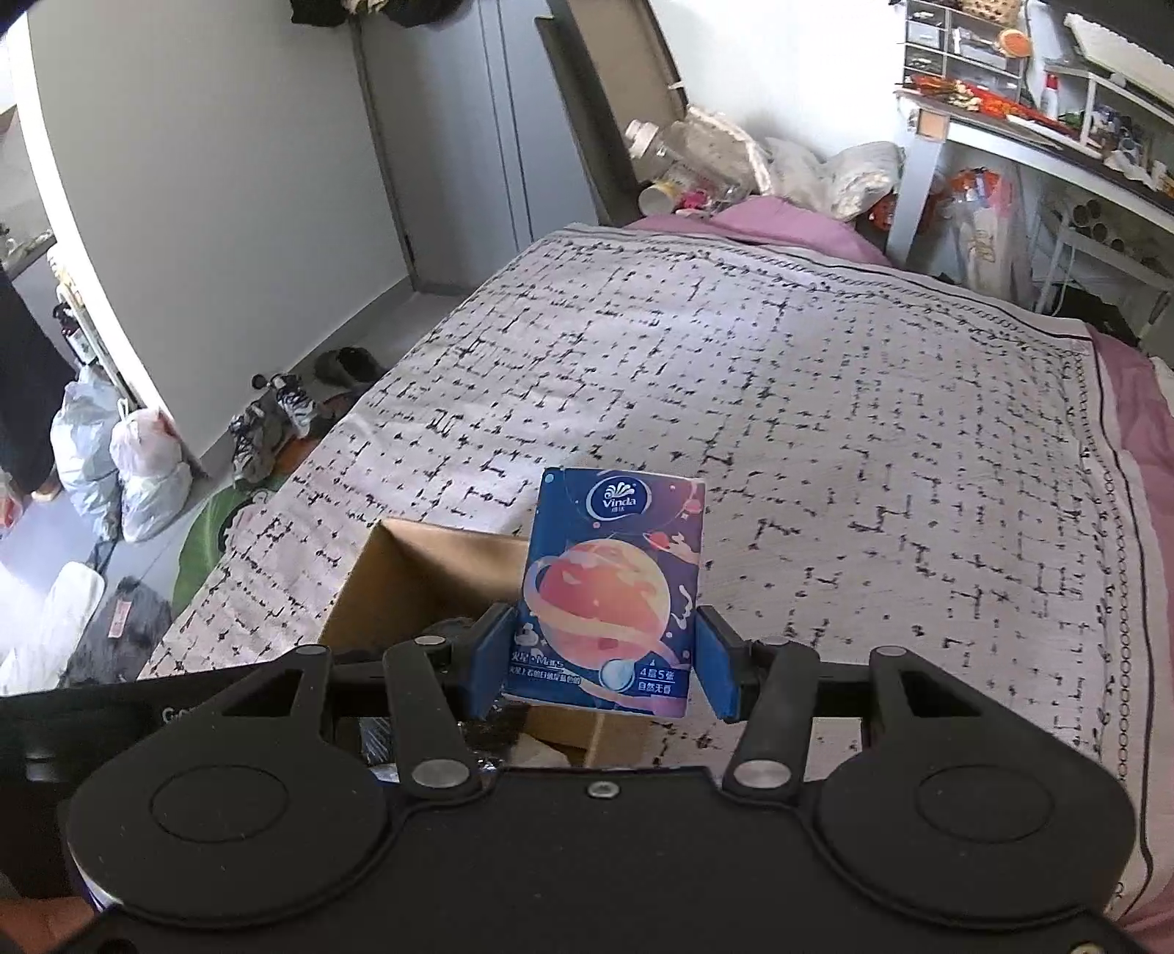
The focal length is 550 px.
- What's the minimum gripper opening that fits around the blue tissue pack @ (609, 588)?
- 4.3 centimeters
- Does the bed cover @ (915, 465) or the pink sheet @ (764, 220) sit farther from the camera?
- The pink sheet is the farther one.
